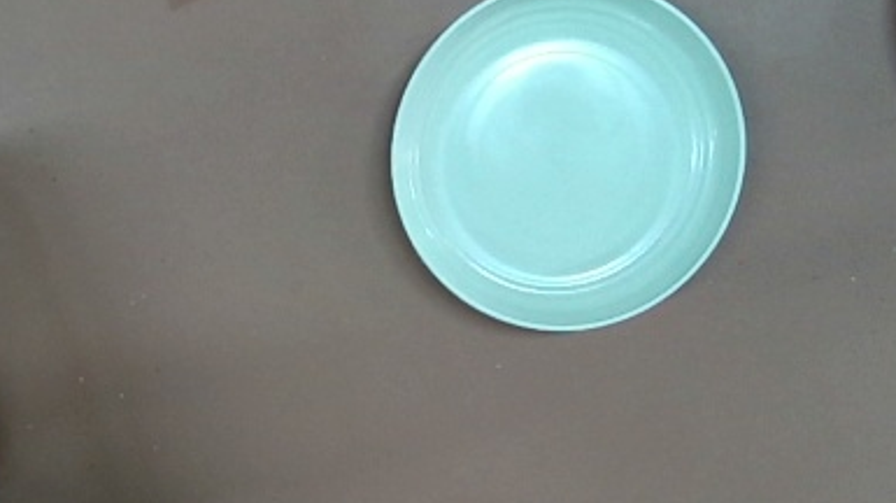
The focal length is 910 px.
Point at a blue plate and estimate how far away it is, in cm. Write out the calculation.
Location: (571, 119)
Endpoints: (392, 153), (743, 153)
Apparent size = 743 − 392 = 351 px
True size ≈ 20.1 cm
Depth = focal length × true size / apparent size = 910 × 20.1 / 351 = 52.1 cm
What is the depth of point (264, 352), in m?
0.562
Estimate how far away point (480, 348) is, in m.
0.555
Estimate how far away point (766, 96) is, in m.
0.522
